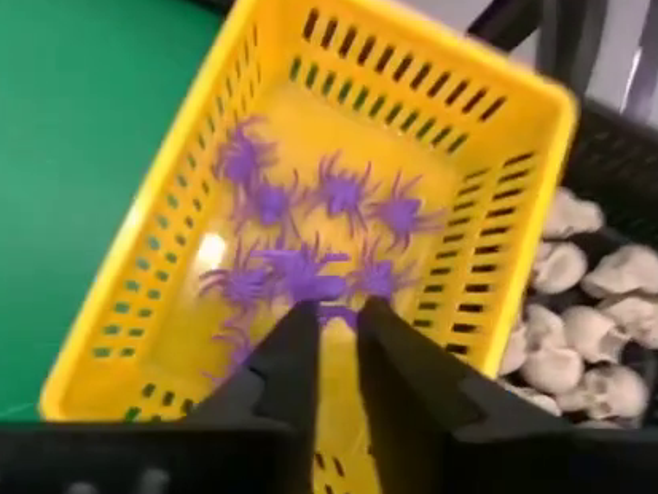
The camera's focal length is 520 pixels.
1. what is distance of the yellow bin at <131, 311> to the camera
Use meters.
0.153
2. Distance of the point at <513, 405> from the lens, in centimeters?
6.5
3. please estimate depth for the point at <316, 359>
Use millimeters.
79
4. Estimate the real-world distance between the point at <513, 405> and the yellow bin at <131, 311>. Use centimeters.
12.0
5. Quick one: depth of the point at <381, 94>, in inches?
7.6
